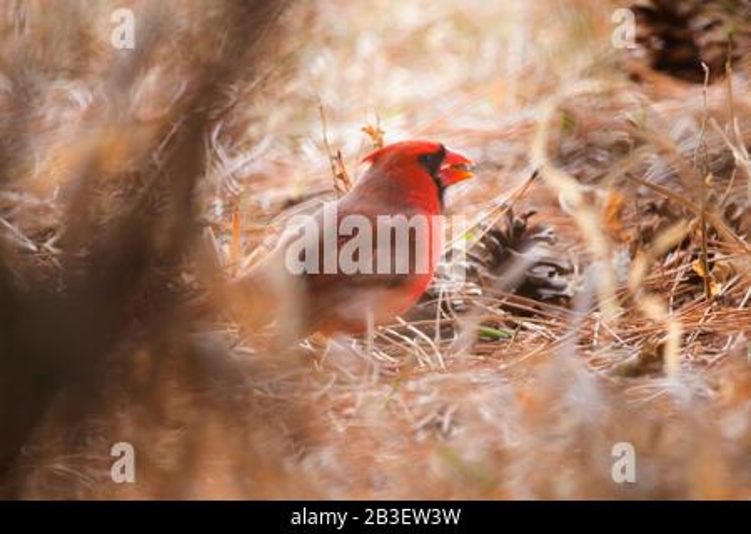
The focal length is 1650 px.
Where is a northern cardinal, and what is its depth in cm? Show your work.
Position in the image: (362, 287)
Edge pixels: (254, 327), (466, 157)
Apparent size = √((466 − 254)² + (327 − 157)²) = 272 px
True size ≈ 15.6 cm
Depth = focal length × true size / apparent size = 1650 × 15.6 / 272 = 94.6 cm
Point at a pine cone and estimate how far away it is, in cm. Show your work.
Position in the image: (523, 261)
Edge pixels: (481, 239), (571, 287)
Apparent size = √((571 − 481)² + (287 − 239)²) = 102 px
True size ≈ 6.5 cm
Depth = focal length × true size / apparent size = 1650 × 6.5 / 102 = 105.1 cm
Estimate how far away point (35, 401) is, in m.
0.778
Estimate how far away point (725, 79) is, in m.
1.096
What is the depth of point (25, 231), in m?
0.851
